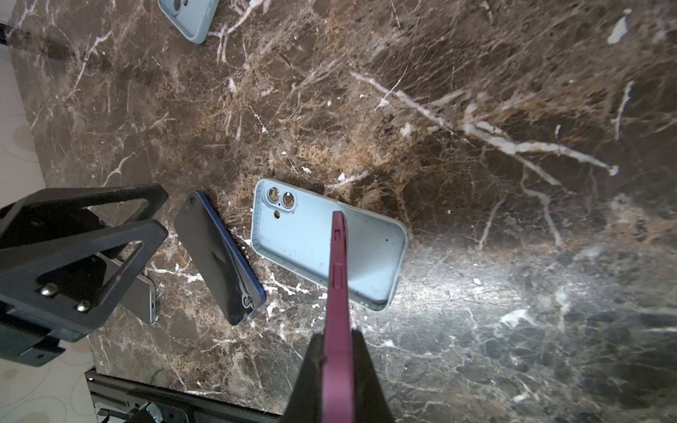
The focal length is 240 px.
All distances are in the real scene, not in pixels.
The distance separating point <581, 103> and point <421, 206> is roughly 4.0 inches.
The distance separating point <75, 299> and point <469, 117> is roughly 10.9 inches.
The distance separating point <99, 298> and point <544, 136> is roughly 11.9 inches.
